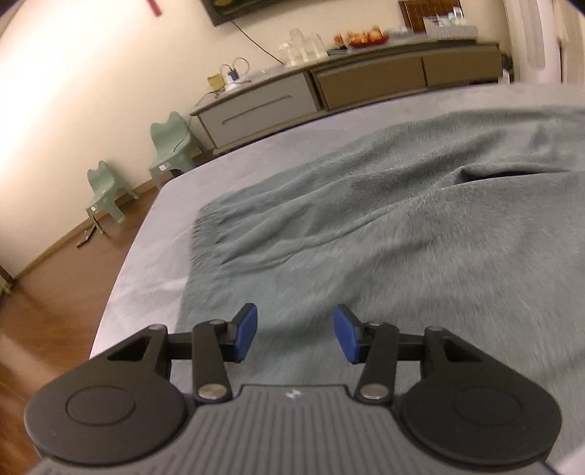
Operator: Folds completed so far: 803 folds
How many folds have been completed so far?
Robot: So far, 803 folds have been completed.
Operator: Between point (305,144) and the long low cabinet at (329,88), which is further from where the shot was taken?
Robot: long low cabinet at (329,88)
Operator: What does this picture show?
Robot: A large piece of grey fabric lies spread on a pale flat surface in front of a black gripper, with a long low cabinet and small green chairs in the background.
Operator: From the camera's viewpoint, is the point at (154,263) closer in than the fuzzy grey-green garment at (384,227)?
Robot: no
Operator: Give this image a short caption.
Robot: Grey cloth spread before a gripper
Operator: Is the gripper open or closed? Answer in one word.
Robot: Open
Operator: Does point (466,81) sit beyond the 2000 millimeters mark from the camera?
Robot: no
